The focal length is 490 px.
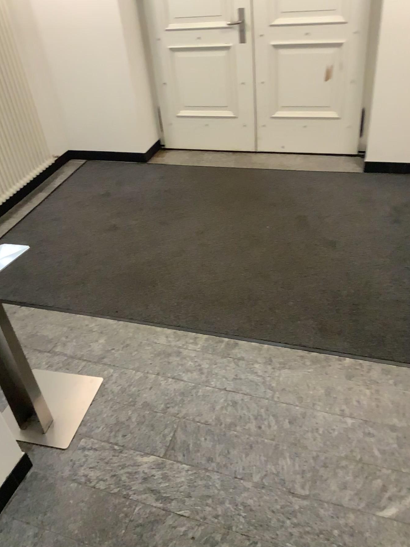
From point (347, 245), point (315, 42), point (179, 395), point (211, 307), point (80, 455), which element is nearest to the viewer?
point (80, 455)

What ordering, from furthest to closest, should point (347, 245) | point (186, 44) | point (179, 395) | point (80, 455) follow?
point (186, 44)
point (347, 245)
point (179, 395)
point (80, 455)

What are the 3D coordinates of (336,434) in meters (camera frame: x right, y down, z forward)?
(0.55, 0.67, 2.06)

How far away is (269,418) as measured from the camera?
2164mm

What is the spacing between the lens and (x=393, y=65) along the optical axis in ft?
11.0

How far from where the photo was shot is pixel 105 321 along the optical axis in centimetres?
276

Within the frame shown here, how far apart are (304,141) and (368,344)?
2.29m

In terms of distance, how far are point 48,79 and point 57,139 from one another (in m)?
0.53

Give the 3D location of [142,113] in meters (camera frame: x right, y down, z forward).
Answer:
(-0.55, -1.41, 4.32)

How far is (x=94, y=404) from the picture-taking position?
2.30 metres

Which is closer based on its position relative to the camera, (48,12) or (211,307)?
(211,307)

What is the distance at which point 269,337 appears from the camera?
2.55m

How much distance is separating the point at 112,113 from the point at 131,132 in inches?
8.7

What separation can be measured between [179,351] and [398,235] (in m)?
1.63

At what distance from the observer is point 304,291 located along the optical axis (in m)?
2.81

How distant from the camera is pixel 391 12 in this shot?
10.5ft

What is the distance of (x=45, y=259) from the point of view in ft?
10.9

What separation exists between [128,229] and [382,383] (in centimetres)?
206

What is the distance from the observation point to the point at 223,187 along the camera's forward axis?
3922mm

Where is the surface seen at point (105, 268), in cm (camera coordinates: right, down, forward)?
(-65, -3, 318)

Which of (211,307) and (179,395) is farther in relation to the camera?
(211,307)

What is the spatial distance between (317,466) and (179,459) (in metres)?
0.56

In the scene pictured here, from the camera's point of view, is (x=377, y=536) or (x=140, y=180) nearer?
(x=377, y=536)
